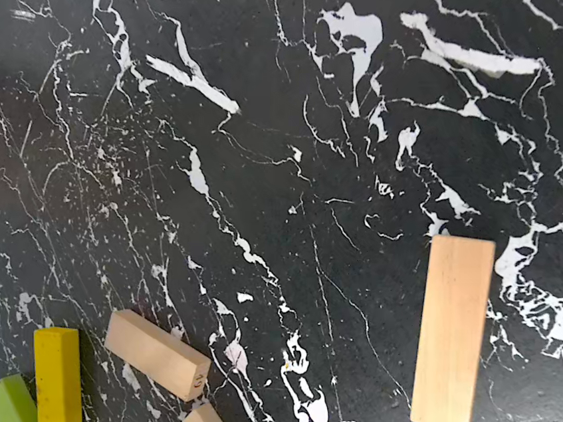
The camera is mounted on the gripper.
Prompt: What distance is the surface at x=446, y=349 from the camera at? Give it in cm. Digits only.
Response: 20.2

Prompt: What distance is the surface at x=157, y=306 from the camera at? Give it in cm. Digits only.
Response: 31.7

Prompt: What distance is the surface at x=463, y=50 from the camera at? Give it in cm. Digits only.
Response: 21.9

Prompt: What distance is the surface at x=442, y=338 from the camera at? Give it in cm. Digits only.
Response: 20.3

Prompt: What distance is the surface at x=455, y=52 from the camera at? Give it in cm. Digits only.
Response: 22.1

